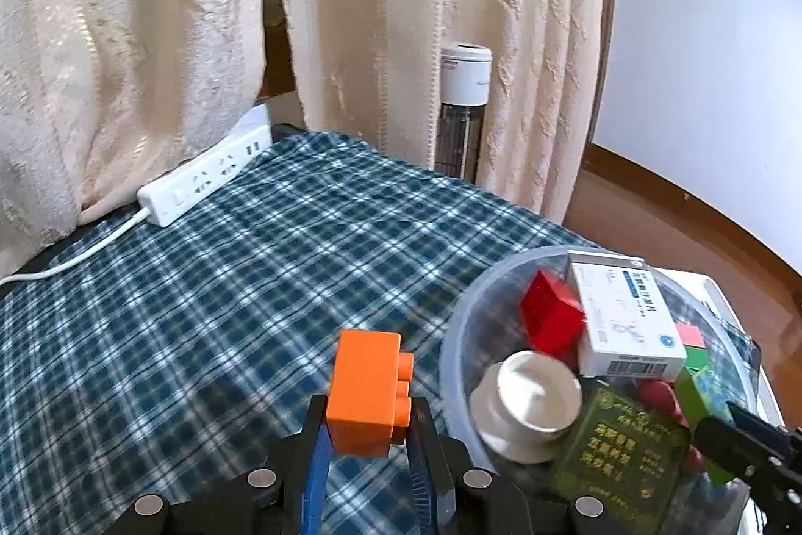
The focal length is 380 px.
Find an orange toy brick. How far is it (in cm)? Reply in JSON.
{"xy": [366, 413], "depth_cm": 10.0}
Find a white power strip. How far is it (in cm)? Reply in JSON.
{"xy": [170, 196], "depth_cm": 33.9}
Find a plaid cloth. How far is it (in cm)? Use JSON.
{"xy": [153, 367], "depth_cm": 22.6}
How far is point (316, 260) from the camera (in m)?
0.29
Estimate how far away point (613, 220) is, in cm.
165.0
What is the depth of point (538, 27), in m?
0.73
